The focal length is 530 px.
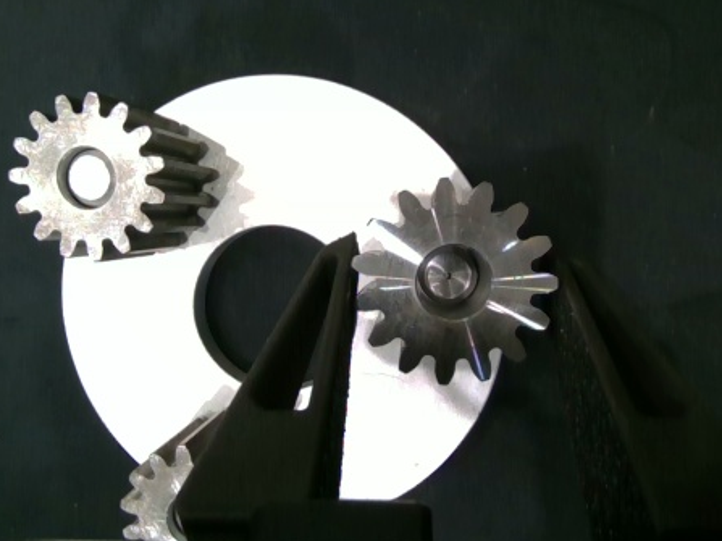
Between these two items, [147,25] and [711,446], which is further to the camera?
[147,25]

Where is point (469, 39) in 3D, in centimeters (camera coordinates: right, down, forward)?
(3.2, -6.7, 14.9)

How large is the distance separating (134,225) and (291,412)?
81mm

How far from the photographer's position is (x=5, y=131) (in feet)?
0.580

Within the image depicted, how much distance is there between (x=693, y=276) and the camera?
14.6 centimetres

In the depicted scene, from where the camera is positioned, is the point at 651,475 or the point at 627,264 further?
the point at 627,264

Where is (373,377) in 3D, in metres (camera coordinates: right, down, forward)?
(0.004, 0.032, 0.158)

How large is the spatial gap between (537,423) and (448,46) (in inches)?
4.60

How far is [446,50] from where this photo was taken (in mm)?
151

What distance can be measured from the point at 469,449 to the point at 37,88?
7.00 inches

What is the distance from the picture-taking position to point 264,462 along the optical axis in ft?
0.236

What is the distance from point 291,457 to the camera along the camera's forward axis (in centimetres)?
7.2

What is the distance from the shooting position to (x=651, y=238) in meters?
0.147

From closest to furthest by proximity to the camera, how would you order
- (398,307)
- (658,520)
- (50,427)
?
(658,520), (398,307), (50,427)

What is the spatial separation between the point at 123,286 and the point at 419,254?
0.104 m

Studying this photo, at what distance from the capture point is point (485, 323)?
113 millimetres

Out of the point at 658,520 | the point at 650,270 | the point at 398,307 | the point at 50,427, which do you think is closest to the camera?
the point at 658,520

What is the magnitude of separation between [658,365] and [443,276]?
0.163ft

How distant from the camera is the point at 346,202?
15.5 cm

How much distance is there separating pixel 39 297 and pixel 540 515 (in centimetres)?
17.7

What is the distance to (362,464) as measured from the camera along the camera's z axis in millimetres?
163

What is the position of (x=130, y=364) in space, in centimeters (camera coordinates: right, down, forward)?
(-7.3, 3.0, 17.4)

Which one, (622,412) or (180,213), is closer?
(622,412)
